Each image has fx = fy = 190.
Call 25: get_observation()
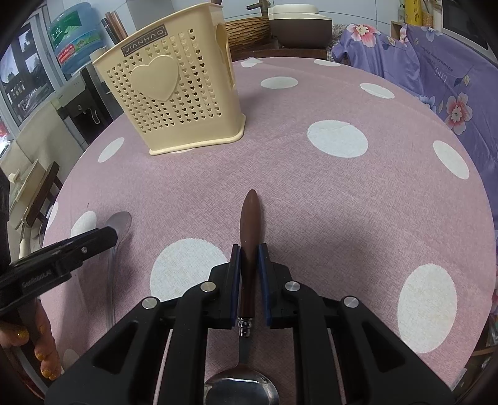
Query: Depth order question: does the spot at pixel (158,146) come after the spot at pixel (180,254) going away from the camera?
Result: yes
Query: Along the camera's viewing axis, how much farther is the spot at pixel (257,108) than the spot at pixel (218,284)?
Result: ~164 millimeters
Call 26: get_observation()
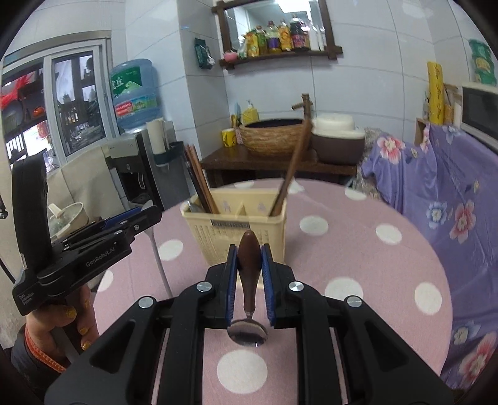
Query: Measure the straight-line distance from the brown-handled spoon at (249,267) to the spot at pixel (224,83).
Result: ~1342 millimeters
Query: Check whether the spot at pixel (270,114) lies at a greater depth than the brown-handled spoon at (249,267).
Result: yes
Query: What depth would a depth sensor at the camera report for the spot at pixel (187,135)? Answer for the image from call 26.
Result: ~998 millimeters
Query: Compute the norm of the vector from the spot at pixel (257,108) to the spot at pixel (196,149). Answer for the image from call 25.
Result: ~107 millimeters
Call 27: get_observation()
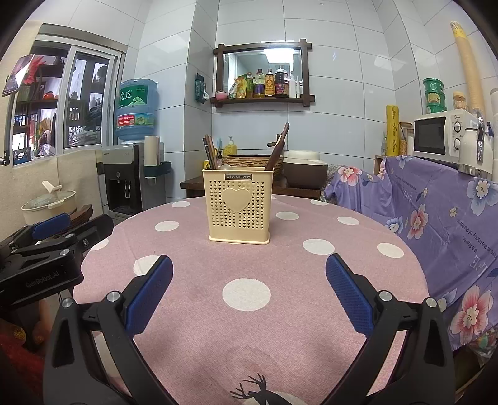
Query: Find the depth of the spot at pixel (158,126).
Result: ~1098 millimeters
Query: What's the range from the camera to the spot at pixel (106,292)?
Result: ~214 millimeters
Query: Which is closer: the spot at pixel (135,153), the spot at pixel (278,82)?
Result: the spot at pixel (135,153)
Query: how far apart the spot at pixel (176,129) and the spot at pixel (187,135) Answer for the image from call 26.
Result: ~83 millimeters
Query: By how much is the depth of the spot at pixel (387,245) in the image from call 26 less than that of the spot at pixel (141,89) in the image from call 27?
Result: 526 millimeters
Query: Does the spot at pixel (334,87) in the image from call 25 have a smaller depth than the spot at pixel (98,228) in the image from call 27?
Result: no
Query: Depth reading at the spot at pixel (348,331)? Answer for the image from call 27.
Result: ~171 millimeters
